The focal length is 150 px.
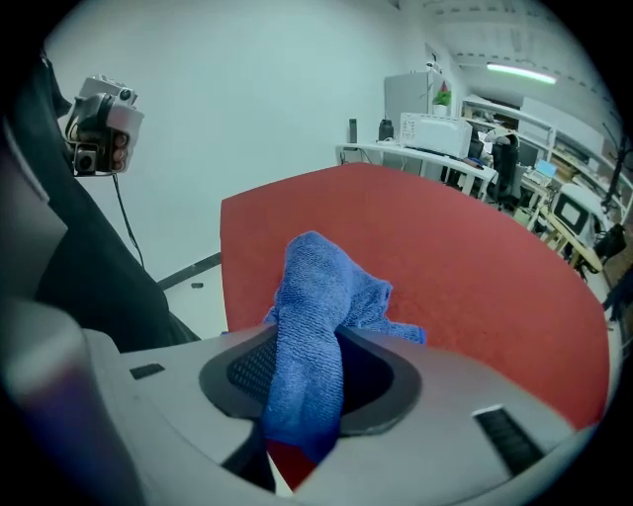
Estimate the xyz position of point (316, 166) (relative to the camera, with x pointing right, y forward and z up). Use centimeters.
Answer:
(1.6, 127.7, 79.3)

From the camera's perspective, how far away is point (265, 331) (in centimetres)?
8.8

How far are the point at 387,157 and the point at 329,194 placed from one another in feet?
5.35

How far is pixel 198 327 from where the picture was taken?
0.78m

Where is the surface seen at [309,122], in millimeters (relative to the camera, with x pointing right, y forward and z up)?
(-51, 1007, 1074)

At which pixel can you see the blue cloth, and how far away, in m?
(311,326), 0.094 m

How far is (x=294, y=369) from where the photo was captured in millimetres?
84

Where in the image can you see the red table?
(465, 258)

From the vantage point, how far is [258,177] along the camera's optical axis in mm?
1083

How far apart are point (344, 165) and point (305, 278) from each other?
63.7 centimetres

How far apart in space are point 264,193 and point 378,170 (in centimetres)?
42.0

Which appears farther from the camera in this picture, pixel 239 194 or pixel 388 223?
pixel 239 194

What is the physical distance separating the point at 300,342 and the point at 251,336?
3.2 centimetres

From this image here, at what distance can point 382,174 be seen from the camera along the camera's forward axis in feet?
1.52

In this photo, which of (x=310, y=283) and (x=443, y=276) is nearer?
(x=310, y=283)

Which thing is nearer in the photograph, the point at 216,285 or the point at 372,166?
the point at 372,166

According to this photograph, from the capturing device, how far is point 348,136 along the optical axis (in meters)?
1.23

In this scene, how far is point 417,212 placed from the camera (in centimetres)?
27.9

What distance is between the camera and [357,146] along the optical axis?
1011mm
